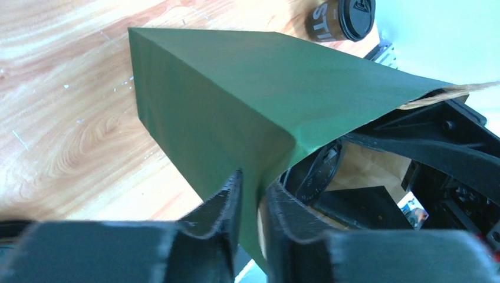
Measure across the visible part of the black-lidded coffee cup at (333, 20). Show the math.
True size ~ 12.0 cm
Edges: (305, 20), (374, 20)
Apparent size = 374 - 305 = 69 px
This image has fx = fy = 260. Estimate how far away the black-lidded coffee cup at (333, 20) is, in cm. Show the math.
Depth = focal length * true size / apparent size = 260 * 12.0 / 69 = 45.2 cm
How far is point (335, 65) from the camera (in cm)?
22.7
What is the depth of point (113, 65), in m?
0.30
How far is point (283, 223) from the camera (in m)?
0.07
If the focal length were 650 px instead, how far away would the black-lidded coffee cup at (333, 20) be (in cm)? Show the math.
Depth = focal length * true size / apparent size = 650 * 12.0 / 69 = 113.0 cm
